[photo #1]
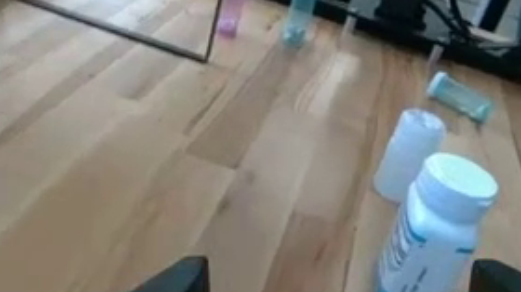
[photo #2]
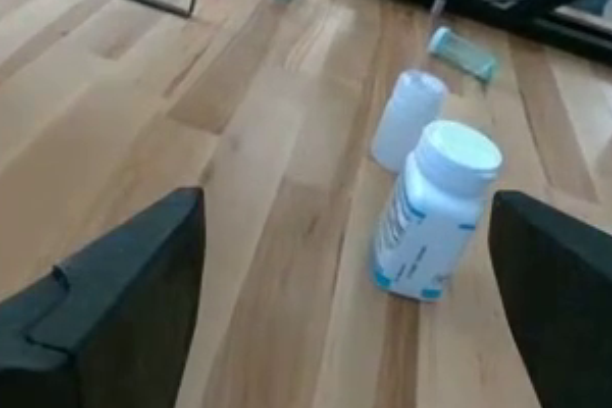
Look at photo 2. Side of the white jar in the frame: right.
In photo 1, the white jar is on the right.
